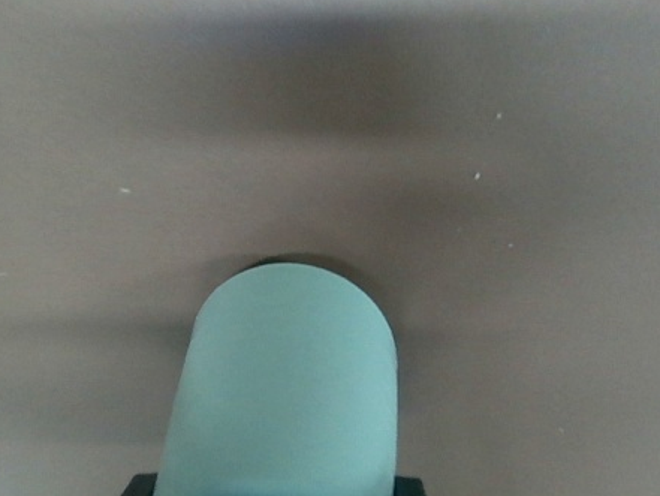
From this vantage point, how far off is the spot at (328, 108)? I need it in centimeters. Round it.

18

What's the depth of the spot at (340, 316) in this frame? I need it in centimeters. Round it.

17

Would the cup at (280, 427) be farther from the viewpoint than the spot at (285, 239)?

No.

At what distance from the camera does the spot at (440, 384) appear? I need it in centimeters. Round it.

21

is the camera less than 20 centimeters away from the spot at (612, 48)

Yes.

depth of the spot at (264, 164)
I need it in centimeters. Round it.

18

